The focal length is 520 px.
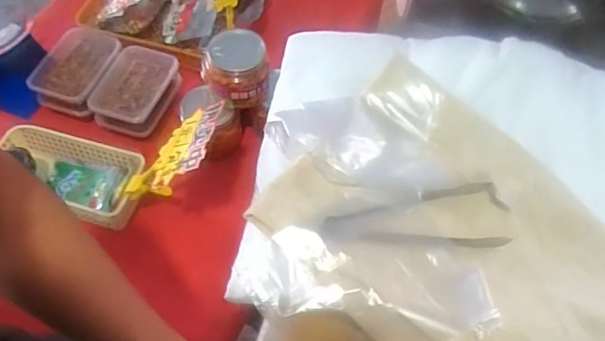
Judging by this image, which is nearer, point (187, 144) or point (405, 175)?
point (405, 175)

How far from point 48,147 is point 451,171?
70.5 cm

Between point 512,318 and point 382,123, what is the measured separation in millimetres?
295

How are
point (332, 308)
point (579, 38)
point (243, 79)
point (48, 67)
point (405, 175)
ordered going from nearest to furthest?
point (332, 308) → point (405, 175) → point (243, 79) → point (48, 67) → point (579, 38)

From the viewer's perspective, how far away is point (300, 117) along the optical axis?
69.8 centimetres

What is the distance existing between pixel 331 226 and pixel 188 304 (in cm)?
39.8

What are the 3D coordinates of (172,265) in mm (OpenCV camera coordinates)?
(-232, 170, 926)

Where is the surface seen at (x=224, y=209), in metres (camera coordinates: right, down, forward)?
(-0.145, 0.072, 0.964)

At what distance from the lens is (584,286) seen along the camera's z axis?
2.108ft

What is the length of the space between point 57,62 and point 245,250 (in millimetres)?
656

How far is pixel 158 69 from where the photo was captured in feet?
3.352

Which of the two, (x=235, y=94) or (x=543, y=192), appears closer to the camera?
(x=543, y=192)

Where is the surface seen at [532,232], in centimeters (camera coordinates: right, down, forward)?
(30.4, 8.3, 68.6)

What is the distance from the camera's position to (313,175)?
0.663 m

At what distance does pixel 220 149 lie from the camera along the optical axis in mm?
1000

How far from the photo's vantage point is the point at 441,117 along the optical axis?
72.0 cm

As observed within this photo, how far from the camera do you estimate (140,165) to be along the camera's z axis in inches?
35.83

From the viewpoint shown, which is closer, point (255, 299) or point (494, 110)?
point (255, 299)

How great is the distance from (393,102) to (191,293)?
484 millimetres

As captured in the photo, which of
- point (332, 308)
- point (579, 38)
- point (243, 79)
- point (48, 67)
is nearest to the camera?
point (332, 308)

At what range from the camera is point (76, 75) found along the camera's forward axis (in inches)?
39.49

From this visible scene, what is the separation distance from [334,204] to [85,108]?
2.022 feet

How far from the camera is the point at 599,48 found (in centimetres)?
196.3
